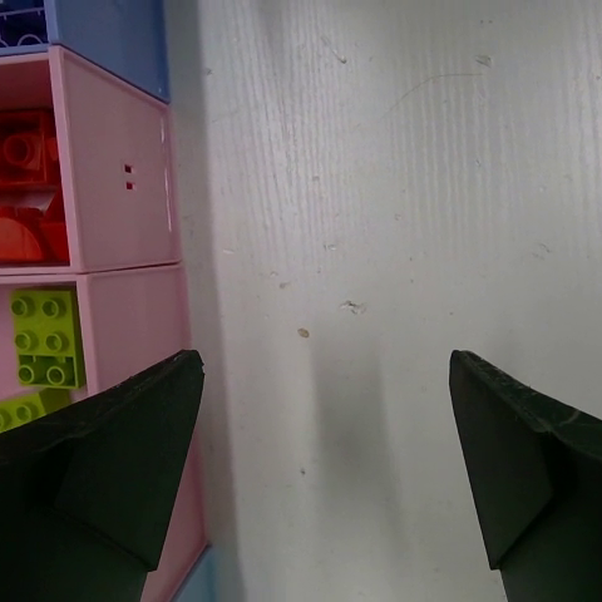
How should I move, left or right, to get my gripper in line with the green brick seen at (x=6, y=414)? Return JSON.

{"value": "left"}

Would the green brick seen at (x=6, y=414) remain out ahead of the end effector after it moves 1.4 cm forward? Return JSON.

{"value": true}

